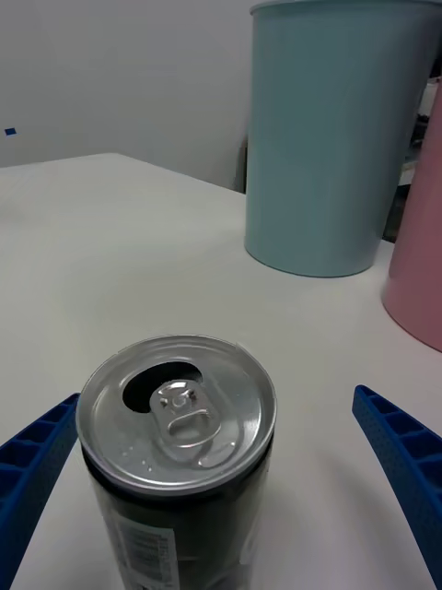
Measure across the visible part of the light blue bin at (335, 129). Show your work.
Real size: about 14.4 cm
Opposite edges: (249, 135), (410, 139)
Apparent size = sqrt((410 - 249)^2 + (139 - 135)^2) = 161 px
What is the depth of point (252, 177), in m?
0.362
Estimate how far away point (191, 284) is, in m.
0.349
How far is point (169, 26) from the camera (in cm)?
132.3
